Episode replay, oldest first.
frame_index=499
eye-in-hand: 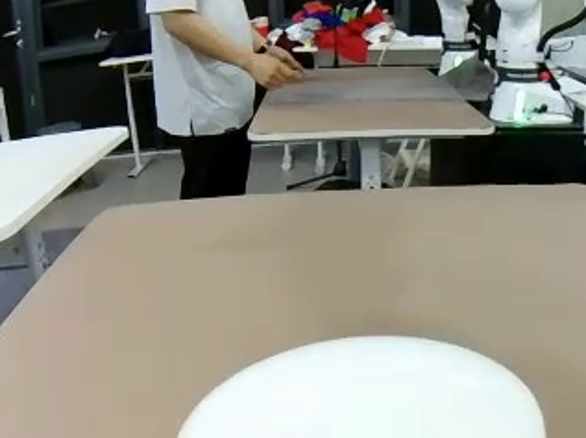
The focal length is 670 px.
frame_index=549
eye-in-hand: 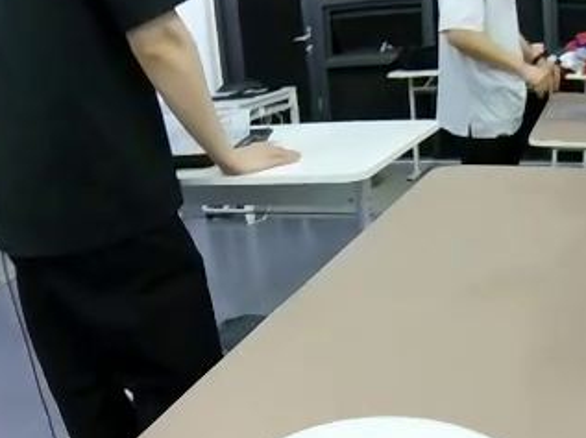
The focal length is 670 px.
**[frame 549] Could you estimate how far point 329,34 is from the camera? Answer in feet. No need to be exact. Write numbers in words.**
Seventeen feet.

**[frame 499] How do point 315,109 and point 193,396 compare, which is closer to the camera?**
Point 193,396.

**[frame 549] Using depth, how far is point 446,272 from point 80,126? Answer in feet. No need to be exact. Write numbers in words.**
Two feet.

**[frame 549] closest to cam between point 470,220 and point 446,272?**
Point 446,272.

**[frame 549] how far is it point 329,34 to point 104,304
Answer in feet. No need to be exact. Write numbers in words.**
Fifteen feet.

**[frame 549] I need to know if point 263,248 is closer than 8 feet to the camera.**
Nope.

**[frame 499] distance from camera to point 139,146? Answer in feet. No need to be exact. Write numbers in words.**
Fifteen feet.

